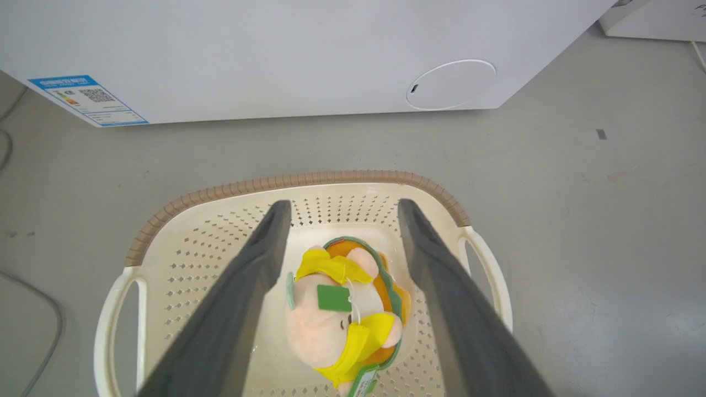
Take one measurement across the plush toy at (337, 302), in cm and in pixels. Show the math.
Physical size ≈ 12.1 cm
Edges: (300, 265), (391, 357)
Apparent size = √((391 - 300)² + (357 - 265)²) = 129 px
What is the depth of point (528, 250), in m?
0.406
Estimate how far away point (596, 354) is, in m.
0.372
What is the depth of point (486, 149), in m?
0.446
